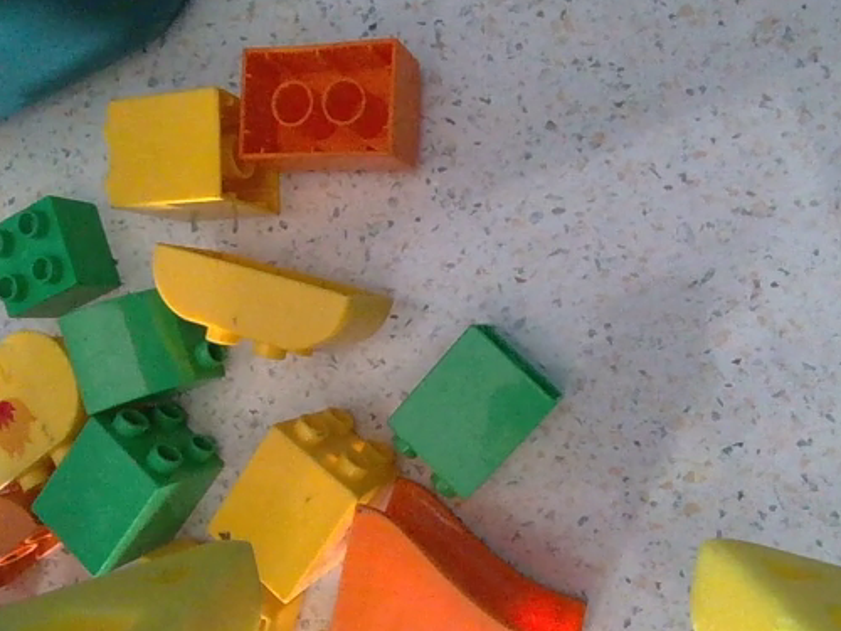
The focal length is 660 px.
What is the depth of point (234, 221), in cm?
21.7
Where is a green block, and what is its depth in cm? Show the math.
Pixel: (485, 397)
Edges: (423, 462), (521, 357)
Size in the image = sqrt((521 - 423)^2 + (462 - 357)^2) = 144 px
True size: about 4.0 cm
Distance = focal length * true size / size in the image = 660 * 4.0 / 144 = 18.3 cm
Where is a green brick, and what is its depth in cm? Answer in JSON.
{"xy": [137, 471], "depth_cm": 19.1}
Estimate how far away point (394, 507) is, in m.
0.179
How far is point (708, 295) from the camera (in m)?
0.178
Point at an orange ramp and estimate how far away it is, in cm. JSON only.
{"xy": [444, 611], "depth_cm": 16.6}
